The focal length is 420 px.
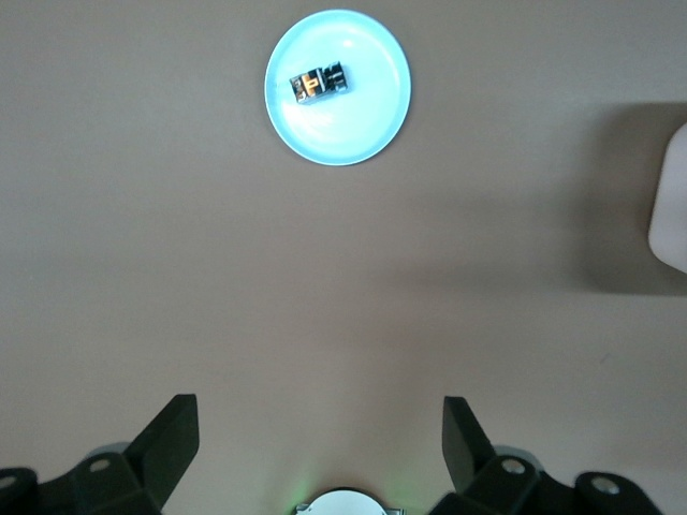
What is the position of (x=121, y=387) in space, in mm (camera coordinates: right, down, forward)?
(-368, 206, 675)

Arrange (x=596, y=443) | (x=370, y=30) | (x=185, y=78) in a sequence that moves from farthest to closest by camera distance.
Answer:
(x=596, y=443)
(x=185, y=78)
(x=370, y=30)

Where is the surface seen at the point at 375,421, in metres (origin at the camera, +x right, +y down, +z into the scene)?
(0.045, 0.256, 0.667)

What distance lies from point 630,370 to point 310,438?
50.7cm

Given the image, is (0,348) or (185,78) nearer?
(185,78)

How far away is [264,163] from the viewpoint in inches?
22.49

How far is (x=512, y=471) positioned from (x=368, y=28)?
533mm

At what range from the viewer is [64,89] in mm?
559

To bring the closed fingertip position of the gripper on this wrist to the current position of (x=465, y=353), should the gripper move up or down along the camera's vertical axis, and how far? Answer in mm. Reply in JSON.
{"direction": "down", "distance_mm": 76}

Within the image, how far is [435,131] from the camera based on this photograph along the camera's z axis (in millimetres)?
550

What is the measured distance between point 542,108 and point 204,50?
0.446 meters

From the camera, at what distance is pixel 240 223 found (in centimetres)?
59.5

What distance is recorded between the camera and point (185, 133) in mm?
566

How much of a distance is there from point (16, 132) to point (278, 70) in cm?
38.2

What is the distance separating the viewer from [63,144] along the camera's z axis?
1.895 ft

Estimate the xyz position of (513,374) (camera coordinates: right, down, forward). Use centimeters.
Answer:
(25.5, 17.3, 63.4)

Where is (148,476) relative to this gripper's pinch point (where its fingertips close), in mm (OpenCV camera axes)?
(-45, -2, -50)

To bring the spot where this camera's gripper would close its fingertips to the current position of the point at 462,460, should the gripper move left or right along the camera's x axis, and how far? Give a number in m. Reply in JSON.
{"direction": "right", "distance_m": 0.046}

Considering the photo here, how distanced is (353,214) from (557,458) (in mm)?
517

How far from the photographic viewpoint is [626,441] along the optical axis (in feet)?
2.148

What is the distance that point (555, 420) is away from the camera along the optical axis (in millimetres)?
651

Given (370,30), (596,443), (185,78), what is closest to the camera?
(370,30)

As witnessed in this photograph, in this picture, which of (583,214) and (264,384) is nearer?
(583,214)

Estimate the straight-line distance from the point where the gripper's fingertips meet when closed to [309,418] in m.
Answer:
0.545

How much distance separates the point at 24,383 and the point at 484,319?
750mm

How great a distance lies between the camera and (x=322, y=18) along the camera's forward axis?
0.512m

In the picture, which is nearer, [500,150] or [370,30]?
[370,30]
